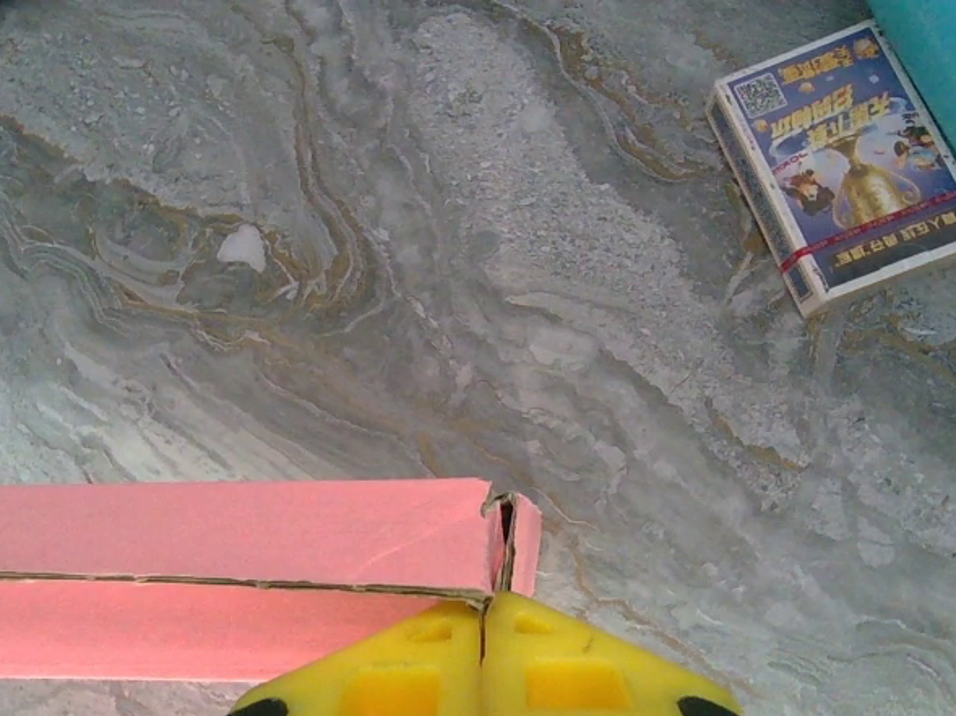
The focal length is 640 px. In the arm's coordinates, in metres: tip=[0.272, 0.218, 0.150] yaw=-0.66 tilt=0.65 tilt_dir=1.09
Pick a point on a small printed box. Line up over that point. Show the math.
Small printed box: at (859, 195)
Going straight down, the gripper lands at: (531, 563)
Error right in the picture ≈ 0.115 m
Error up in the picture ≈ 0.120 m
Picture right, in the arm's axes = (cos(yaw), sin(yaw)) = (cos(-0.66), sin(-0.66)) = (0.790, -0.613)
Picture up, in the arm's axes = (-sin(yaw), cos(yaw)) = (0.613, 0.790)
Move = error right × picture right + error up × picture up = 0.115 × (0.790, -0.613) + 0.120 × (0.613, 0.790) = (0.164, 0.024) m
Target = tip + move = (0.272, 0.218) + (0.164, 0.024) = (0.436, 0.242) m
Length of the move = √(0.164² + 0.024²) = 0.166 m
Lined up before the move (within 0.02 m)? 0.166 ≥ 0.02, so no
